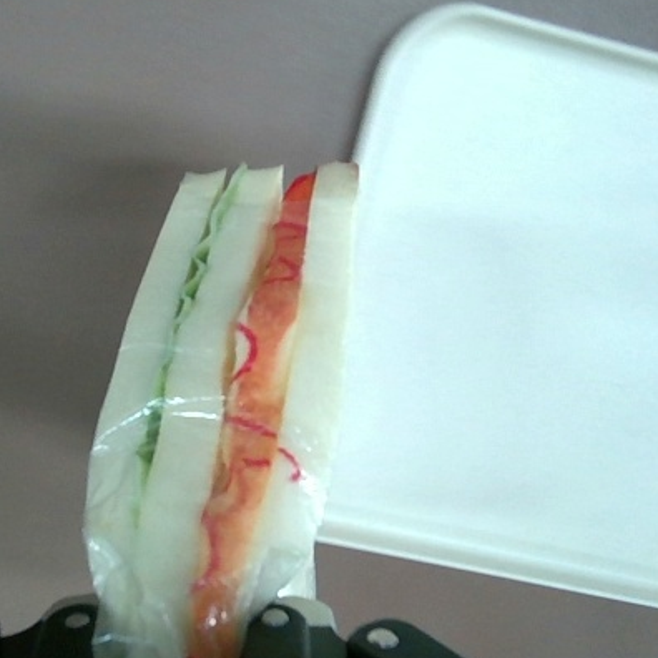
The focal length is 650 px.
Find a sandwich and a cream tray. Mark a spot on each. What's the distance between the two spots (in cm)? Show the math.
Sandwich: pixel (226, 436), depth ~ 12.3 cm
Cream tray: pixel (584, 318), depth ~ 31.2 cm
Difference across the image ~ 16.8 cm
Depth difference = 31.2 - 12.3 = 18.9 cm
Distance = sqrt(difference across the image**2 + depth difference**2) = sqrt(16.8**2 + 18.9**2) = 25.3 cm
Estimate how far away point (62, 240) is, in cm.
30.4
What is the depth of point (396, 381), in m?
0.325
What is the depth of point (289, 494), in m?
0.120
